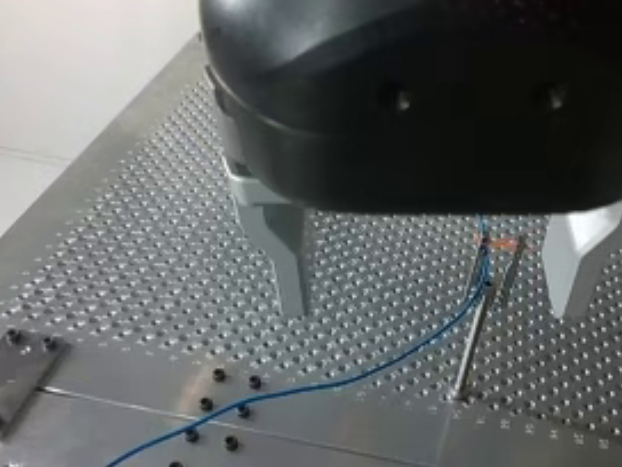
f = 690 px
Prompt: Calculate the distance from the point at (37, 60) to the point at (133, 104). (Unit: metres) Tell me briefly.
Response: 1.032 m

Prompt: Estimate how far from the lens the point at (206, 101) is. (Unit: metres) Tell me briefly.
Response: Depth: 0.943 m.

Prompt: The point at (412, 429) closer than 0.3 m to the lens?
Response: No.

Prompt: If I'm looking through this camera, how far away is the point at (106, 262) (metres)? Tell me briefly.
Response: Depth: 0.681 m.

Prompt: Find the distance between the point at (133, 104) and the camera. (Unit: metres) Tell me briefly.
Response: It's about 0.922 m away.

